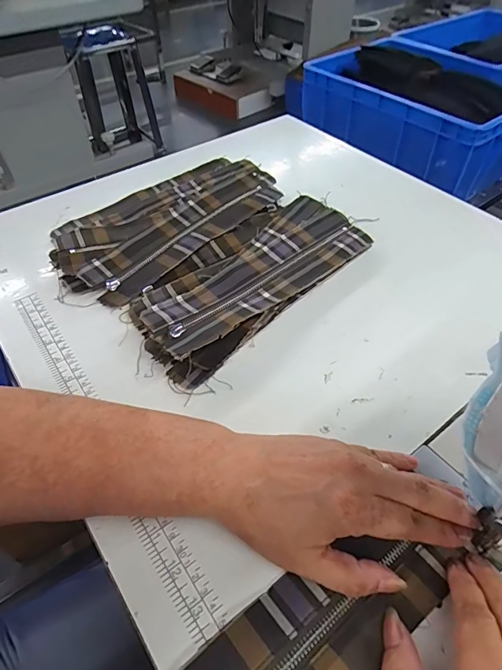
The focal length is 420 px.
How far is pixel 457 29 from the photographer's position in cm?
133.1

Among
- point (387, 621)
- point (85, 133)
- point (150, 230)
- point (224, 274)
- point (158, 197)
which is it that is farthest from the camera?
point (85, 133)

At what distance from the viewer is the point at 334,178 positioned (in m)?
0.568

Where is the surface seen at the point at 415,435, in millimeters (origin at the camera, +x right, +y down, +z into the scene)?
(125, 76, 322)

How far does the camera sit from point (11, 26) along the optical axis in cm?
117.9

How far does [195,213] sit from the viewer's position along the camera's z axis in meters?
0.493

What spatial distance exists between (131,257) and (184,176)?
0.185 metres

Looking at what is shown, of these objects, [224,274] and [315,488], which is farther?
[224,274]

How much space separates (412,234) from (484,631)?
1.309ft

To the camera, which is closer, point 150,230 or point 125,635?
point 125,635

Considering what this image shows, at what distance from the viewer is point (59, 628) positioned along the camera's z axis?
15.54 inches

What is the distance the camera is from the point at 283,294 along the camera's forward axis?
1.305 ft

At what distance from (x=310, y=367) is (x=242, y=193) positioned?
264 mm

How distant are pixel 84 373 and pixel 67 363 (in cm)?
2.2

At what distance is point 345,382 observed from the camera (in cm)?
35.7

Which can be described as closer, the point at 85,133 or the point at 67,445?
the point at 67,445

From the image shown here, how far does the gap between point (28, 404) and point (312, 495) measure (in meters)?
0.181

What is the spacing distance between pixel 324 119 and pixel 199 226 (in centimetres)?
77.6

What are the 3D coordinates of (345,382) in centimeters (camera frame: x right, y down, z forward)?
(7.9, 4.0, 35.7)

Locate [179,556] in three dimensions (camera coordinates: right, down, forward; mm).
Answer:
(-45, 141, 269)

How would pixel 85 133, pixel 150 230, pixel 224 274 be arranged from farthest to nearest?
pixel 85 133 → pixel 150 230 → pixel 224 274

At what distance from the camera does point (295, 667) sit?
22.8 cm

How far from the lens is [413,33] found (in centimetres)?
126.8
